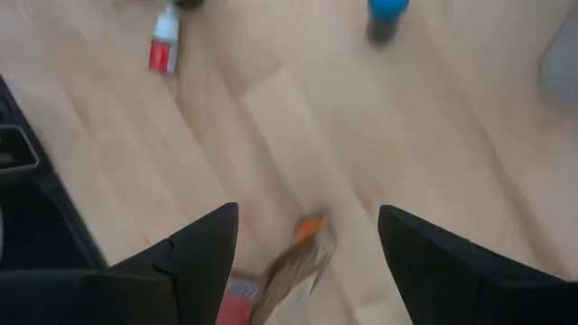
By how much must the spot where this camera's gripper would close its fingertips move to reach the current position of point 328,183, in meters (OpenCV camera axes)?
(0.020, -0.003, 0.109)

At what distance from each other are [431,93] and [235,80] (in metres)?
0.14

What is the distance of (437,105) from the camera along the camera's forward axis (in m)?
0.19

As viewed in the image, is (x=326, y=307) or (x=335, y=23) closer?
(x=335, y=23)

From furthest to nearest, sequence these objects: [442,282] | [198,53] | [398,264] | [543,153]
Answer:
[198,53], [543,153], [398,264], [442,282]

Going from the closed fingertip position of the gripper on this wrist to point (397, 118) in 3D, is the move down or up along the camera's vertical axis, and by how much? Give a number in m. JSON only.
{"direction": "up", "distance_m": 0.049}

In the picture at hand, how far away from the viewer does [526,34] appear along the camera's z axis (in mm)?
175

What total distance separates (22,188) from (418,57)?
1.174ft

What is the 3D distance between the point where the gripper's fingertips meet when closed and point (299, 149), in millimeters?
114

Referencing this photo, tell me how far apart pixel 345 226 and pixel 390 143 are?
0.225 ft

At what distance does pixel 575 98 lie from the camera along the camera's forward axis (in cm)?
17.4

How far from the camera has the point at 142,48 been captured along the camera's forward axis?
0.787 feet

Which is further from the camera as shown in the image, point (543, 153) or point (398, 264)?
point (543, 153)

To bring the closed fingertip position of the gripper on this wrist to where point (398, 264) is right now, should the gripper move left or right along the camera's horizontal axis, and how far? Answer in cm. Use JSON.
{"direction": "right", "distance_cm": 2.4}

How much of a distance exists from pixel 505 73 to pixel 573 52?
3.4 centimetres

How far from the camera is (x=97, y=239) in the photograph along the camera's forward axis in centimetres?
28.2

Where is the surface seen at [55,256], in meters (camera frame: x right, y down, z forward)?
(-0.231, 0.093, 0.290)

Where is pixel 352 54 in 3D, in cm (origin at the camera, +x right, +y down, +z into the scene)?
(4.5, -7.5, 20.1)

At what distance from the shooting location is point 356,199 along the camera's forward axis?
0.21m

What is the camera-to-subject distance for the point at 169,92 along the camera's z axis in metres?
0.24

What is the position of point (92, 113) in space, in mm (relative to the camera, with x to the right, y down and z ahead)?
(-174, -45, 261)

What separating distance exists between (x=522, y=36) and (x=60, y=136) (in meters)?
0.37

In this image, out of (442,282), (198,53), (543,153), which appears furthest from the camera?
(198,53)

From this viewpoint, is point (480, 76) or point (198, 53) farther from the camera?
point (198, 53)

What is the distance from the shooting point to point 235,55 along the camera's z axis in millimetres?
221

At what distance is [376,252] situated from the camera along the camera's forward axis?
217 millimetres

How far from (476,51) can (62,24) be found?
32.9cm
